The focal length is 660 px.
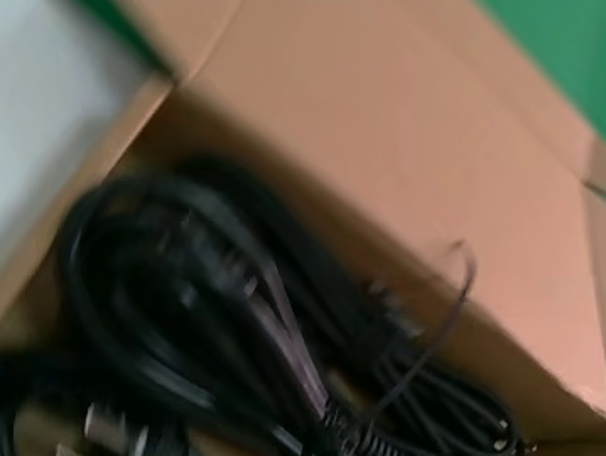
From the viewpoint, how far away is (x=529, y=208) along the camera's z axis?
32.3 centimetres

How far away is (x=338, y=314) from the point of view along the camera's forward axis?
24.6cm

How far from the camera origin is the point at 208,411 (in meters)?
0.193

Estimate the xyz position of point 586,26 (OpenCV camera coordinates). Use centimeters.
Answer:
(20.2, -14.4, 46.1)

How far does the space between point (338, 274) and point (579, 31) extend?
12.51 inches

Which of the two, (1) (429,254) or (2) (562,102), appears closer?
(1) (429,254)

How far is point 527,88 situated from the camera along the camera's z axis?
39.5cm

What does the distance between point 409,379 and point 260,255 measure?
93mm

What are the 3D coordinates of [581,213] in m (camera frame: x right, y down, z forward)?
(0.158, -0.008, 0.366)

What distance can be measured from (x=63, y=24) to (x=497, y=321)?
7.84 inches

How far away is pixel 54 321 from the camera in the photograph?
21.8 centimetres

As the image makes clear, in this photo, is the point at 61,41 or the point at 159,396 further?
the point at 61,41

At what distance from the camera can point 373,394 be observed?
0.863 feet

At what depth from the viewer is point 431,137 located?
0.953 ft

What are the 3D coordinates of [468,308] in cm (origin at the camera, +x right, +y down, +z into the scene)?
(6.5, 3.2, 25.7)

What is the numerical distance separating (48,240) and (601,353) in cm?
24.9

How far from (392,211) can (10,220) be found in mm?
132

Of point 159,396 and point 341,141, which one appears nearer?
point 159,396

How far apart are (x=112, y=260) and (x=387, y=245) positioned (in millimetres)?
102

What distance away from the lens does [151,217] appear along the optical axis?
0.629 ft

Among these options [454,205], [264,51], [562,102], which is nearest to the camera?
[264,51]

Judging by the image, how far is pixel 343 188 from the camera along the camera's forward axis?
0.239 meters

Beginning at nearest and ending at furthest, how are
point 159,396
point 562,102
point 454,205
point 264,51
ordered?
point 159,396
point 264,51
point 454,205
point 562,102
